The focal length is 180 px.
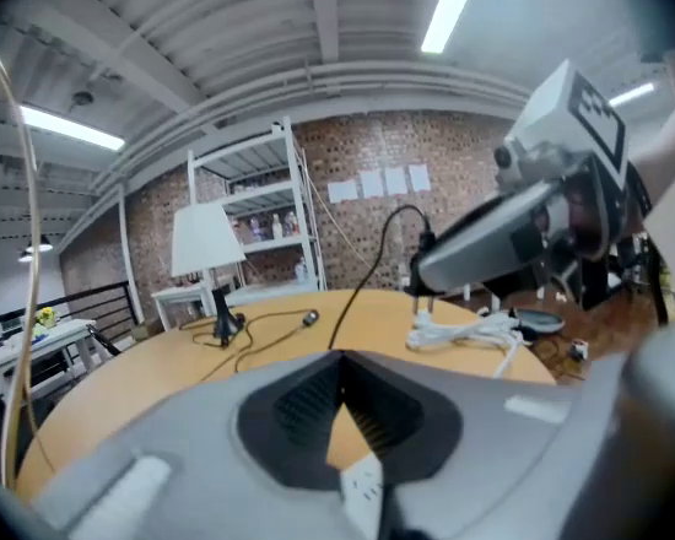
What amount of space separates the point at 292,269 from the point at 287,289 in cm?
46.0

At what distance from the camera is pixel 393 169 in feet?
5.50

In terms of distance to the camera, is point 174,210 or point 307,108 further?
point 174,210

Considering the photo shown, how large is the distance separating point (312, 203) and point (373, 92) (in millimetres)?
1451

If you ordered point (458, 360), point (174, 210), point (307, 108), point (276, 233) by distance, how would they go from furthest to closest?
point (174, 210), point (307, 108), point (276, 233), point (458, 360)

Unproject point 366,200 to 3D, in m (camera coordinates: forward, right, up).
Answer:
(1.742, 0.291, 0.689)

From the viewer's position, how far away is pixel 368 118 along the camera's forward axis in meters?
1.57

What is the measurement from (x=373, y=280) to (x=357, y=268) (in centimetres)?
21.1

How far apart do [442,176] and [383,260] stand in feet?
3.69

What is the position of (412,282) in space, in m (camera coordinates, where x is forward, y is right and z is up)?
(0.120, 0.051, -0.009)

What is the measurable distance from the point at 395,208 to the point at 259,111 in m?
1.86

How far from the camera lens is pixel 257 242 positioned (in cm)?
136.5

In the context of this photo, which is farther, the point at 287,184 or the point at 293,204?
the point at 293,204

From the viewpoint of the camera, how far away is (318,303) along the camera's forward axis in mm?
621

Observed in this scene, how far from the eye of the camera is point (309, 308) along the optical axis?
589 millimetres

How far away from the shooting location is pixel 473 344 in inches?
10.18

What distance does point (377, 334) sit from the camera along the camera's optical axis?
1.217ft

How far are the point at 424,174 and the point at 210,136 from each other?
2498 mm

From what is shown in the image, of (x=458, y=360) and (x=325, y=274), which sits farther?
(x=325, y=274)

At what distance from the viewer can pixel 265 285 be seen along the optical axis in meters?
1.73

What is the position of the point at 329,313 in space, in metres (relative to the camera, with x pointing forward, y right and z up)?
(0.524, -0.023, -0.126)

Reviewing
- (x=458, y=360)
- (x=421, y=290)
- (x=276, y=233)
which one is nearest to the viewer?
(x=421, y=290)

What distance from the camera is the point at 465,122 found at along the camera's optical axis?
153.6cm
